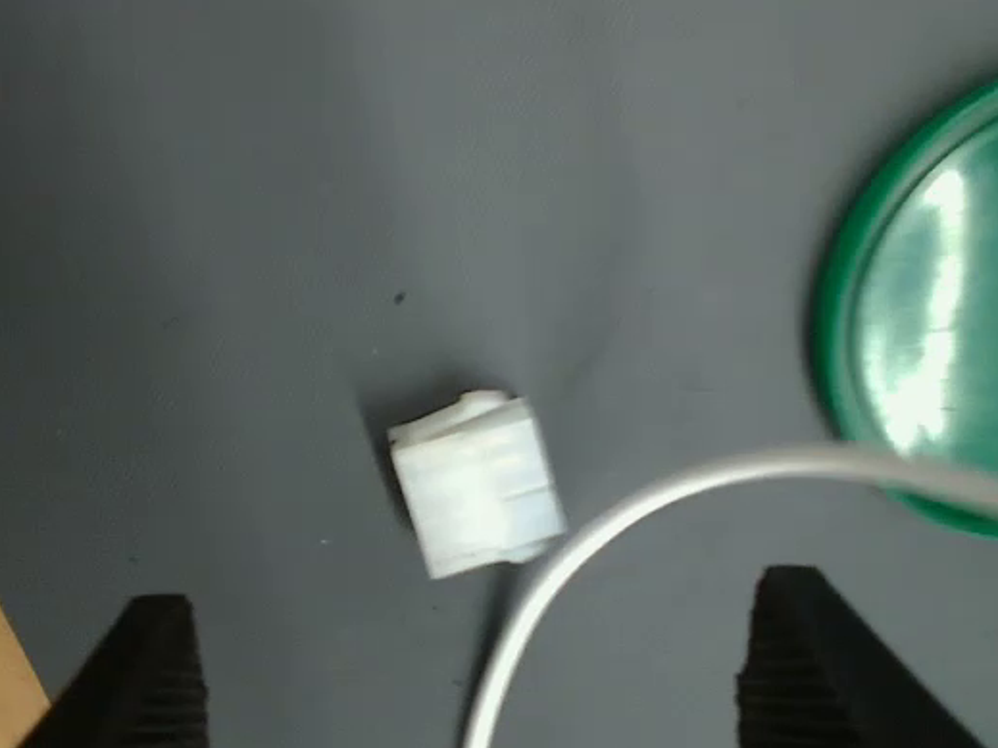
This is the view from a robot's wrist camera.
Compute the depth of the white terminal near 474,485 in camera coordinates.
roughly 18.9 cm

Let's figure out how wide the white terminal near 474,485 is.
roughly 2.4 cm

